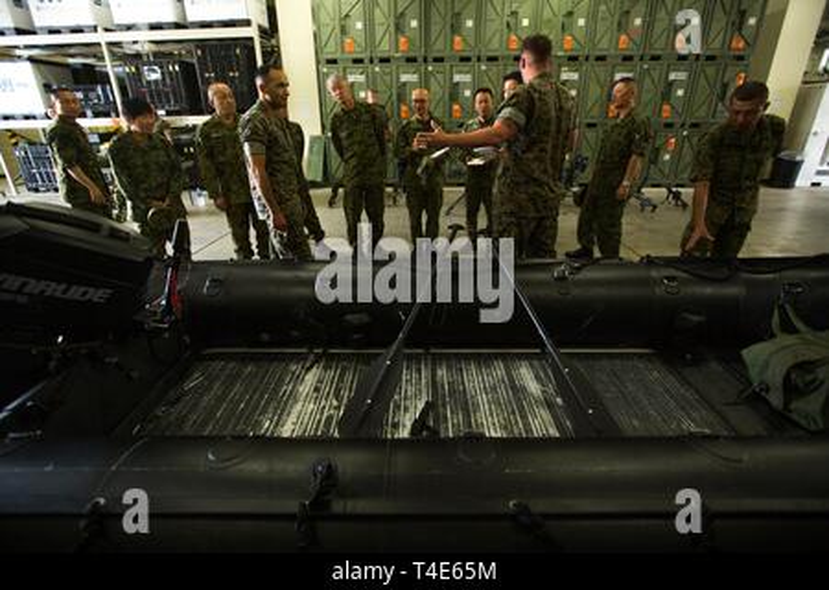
Between the soldier in camouflage uniform at (x=525, y=152) and the black oar at (x=382, y=377), the lens is nearest to the black oar.
The soldier in camouflage uniform at (x=525, y=152) and the black oar at (x=382, y=377) sit about 1.84 meters from each other.
